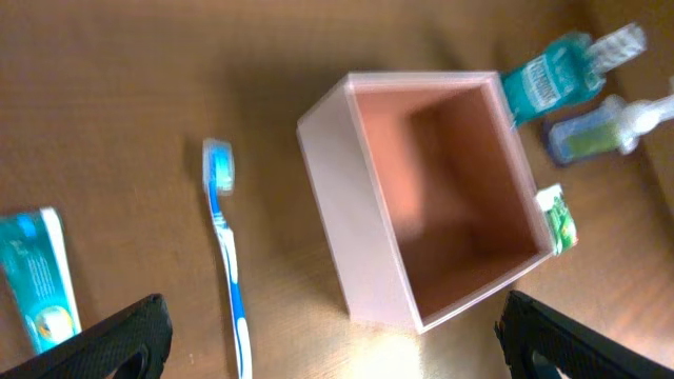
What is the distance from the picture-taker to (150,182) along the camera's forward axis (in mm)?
257

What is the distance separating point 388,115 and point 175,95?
0.716 feet

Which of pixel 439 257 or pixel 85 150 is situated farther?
pixel 439 257

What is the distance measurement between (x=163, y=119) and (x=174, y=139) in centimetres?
1.8

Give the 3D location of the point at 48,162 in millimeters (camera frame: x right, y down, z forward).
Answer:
(-196, -19, 230)

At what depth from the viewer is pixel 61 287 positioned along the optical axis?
0.21m

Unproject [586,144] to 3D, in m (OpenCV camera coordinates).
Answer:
(0.370, -0.068, 0.505)

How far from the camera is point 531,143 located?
1.738 ft

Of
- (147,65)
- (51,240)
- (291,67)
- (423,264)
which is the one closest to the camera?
(51,240)

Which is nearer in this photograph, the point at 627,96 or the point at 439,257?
the point at 439,257

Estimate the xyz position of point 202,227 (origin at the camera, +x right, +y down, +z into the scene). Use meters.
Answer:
(-0.106, 0.029, 0.268)

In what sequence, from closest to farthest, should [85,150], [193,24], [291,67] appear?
[85,150], [193,24], [291,67]

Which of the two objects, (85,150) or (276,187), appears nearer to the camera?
(85,150)

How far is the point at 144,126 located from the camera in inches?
10.40

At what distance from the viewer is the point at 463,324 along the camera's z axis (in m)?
0.38

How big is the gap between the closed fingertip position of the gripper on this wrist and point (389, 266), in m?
0.16

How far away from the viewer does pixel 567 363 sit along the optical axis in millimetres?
69

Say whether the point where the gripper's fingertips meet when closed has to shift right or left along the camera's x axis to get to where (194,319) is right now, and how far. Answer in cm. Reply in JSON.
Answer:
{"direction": "left", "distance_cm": 10.5}

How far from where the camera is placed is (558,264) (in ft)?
1.61

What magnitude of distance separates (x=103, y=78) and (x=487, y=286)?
0.35 metres

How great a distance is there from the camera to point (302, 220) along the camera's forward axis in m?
0.31

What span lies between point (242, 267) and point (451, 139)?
28.1cm

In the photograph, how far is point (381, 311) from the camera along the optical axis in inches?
10.59

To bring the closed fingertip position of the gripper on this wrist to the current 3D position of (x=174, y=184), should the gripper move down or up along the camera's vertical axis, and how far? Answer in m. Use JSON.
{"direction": "up", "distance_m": 0.038}

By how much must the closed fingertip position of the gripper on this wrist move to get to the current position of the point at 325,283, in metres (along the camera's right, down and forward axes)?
(-0.010, 0.050, 0.213)

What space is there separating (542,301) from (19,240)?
0.54 m

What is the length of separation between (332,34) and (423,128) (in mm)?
153
